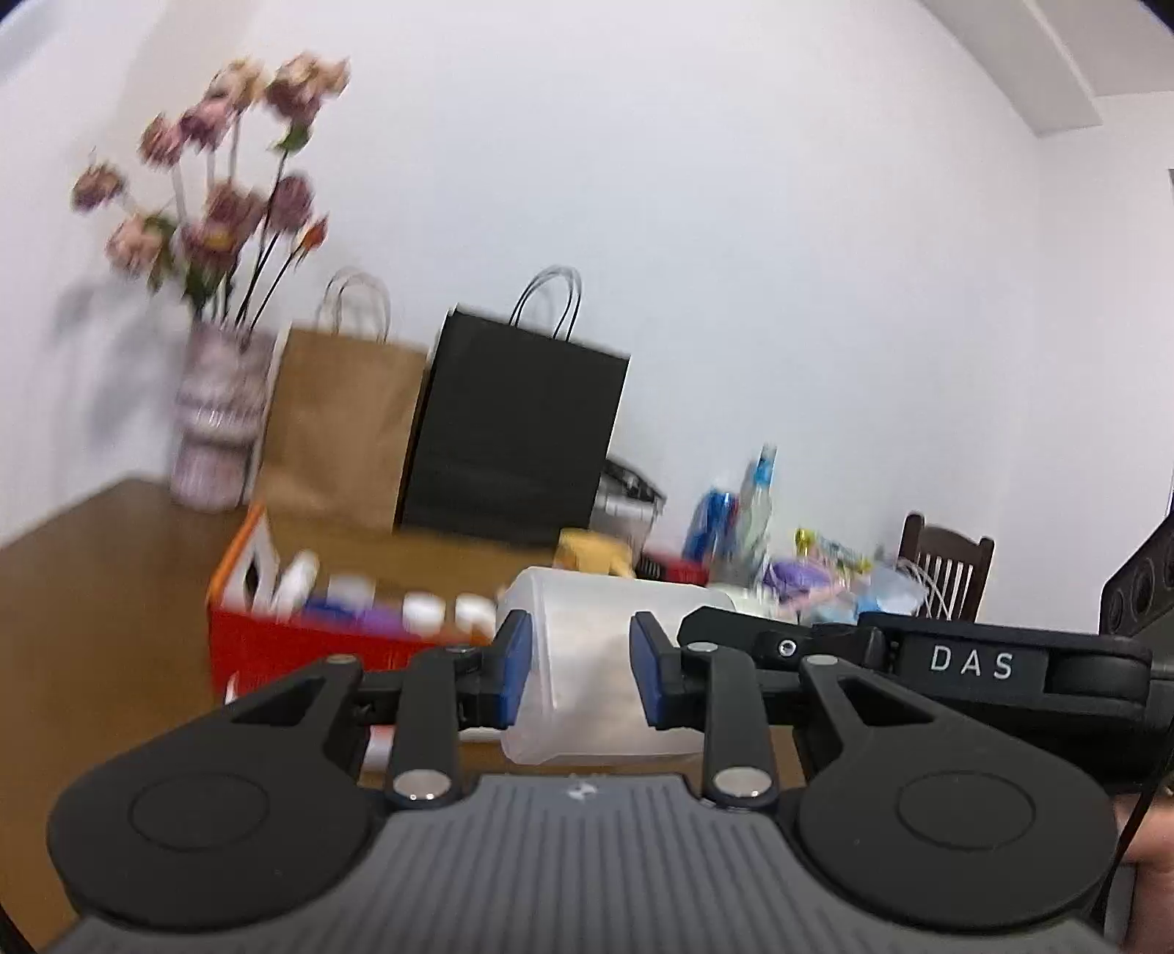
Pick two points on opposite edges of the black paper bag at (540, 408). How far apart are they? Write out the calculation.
Actual size ≈ 25.8 cm
Opposite edges: (425, 384), (612, 423)
Size in the image = √((612 - 425)² + (423 - 384)²) = 191 px
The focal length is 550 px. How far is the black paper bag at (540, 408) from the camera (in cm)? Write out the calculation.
Depth = focal length · actual size / size in the image = 550 · 25.8 / 191 = 74.3 cm
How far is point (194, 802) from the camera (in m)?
0.045
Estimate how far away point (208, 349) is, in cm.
54.5
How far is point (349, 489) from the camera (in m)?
0.684
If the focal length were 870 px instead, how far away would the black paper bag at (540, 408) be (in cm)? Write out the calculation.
Depth = focal length · actual size / size in the image = 870 · 25.8 / 191 = 117.5 cm
